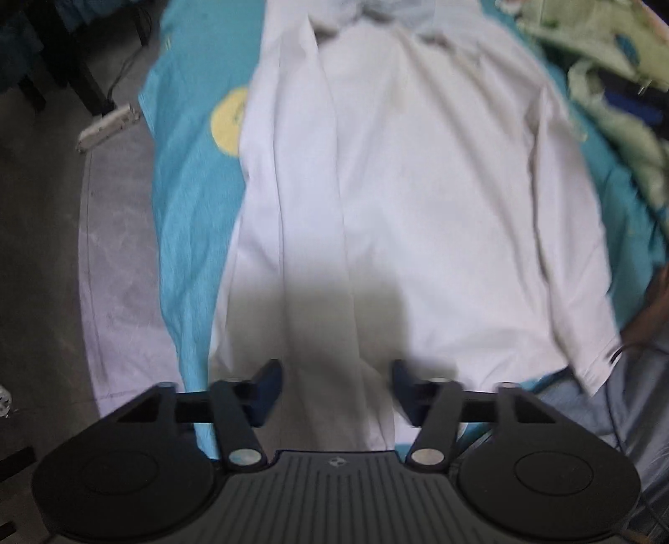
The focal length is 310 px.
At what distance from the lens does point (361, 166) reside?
17.7cm

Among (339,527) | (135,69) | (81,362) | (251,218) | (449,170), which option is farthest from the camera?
(135,69)

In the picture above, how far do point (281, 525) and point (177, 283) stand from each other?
180 millimetres

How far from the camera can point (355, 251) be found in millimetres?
168

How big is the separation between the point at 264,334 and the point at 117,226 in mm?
637

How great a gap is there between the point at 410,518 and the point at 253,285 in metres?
0.135

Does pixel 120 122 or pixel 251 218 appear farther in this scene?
pixel 120 122

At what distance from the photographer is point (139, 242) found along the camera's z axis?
580 millimetres

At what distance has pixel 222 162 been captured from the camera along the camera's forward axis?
7.67 inches

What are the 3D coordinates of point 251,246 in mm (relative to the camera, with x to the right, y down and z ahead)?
(-45, -24, 158)

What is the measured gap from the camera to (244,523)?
0.133 feet

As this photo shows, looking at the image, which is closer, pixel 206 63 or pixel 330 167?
pixel 330 167

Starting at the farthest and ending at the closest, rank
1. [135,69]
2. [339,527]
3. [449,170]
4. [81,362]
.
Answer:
[135,69] → [81,362] → [449,170] → [339,527]

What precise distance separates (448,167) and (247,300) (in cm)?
15.0

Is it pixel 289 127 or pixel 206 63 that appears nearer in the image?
pixel 289 127

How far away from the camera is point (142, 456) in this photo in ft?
0.170

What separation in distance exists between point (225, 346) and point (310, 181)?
3.85 inches

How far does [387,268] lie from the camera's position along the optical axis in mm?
171

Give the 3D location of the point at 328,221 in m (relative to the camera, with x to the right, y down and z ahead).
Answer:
(-0.004, -0.037, 0.159)

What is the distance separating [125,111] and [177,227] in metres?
0.710

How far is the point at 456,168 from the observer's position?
18.7cm

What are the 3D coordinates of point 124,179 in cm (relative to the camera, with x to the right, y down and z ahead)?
(-50.3, -26.6, 57.8)

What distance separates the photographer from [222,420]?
0.245ft
